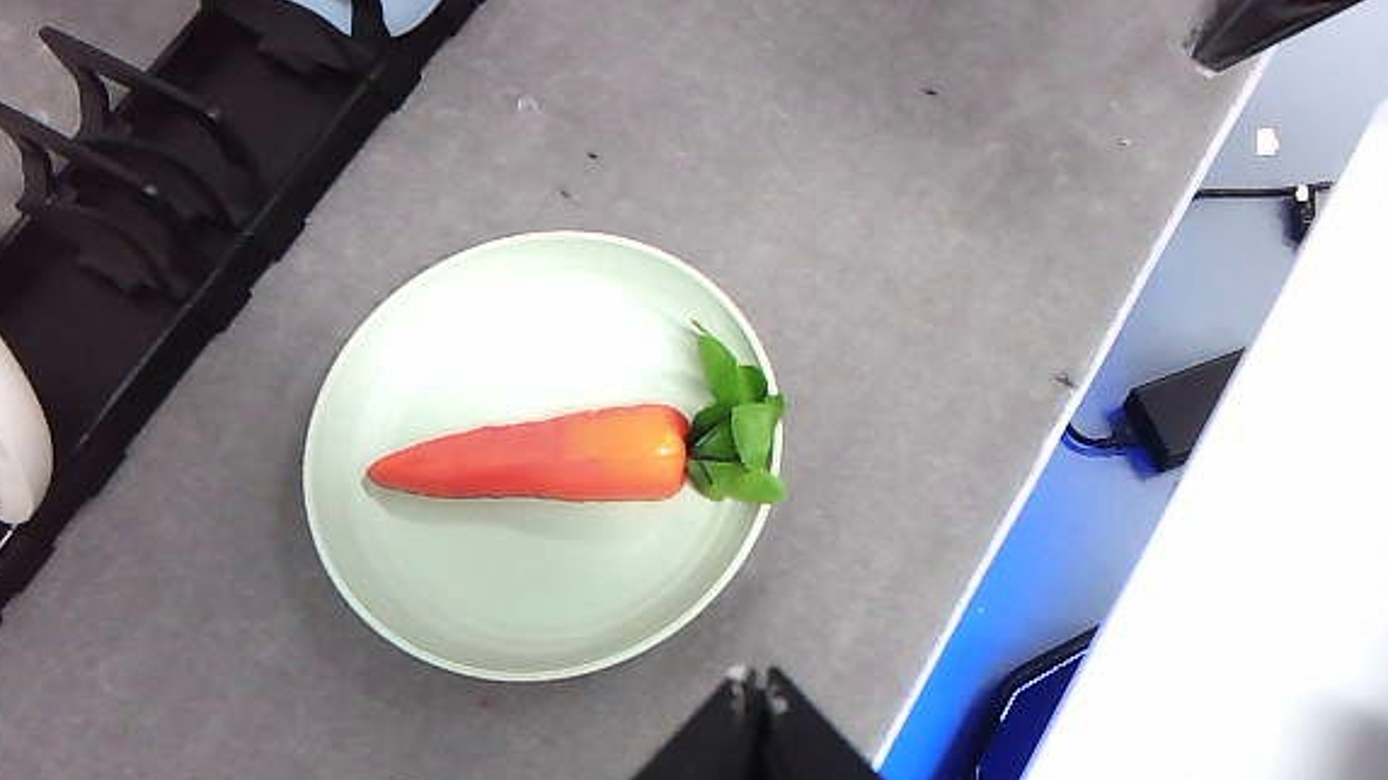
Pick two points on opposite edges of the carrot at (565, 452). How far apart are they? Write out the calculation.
Actual span ≈ 12.8 cm
Edges: (391, 452), (686, 452)
Span in pixels = 686 − 391 = 295 px
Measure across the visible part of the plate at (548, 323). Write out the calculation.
Actual span ≈ 19.6 cm
Edges: (538, 233), (538, 679)
Span in pixels = 679 − 233 = 446 px
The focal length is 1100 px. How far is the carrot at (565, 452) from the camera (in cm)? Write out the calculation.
Depth = focal length × actual span / span in pixels = 1100 × 12.8 / 295 = 47.7 cm
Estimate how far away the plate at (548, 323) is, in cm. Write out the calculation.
Depth = focal length × actual span / span in pixels = 1100 × 19.6 / 446 = 48.3 cm
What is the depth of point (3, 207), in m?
0.54
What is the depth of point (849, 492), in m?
0.46
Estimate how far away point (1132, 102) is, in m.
0.52
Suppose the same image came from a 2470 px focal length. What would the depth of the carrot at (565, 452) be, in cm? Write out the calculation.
Depth = focal length × actual span / span in pixels = 2470 × 12.8 / 295 = 107.2 cm
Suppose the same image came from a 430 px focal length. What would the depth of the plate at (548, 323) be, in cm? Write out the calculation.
Depth = focal length × actual span / span in pixels = 430 × 19.6 / 446 = 18.9 cm
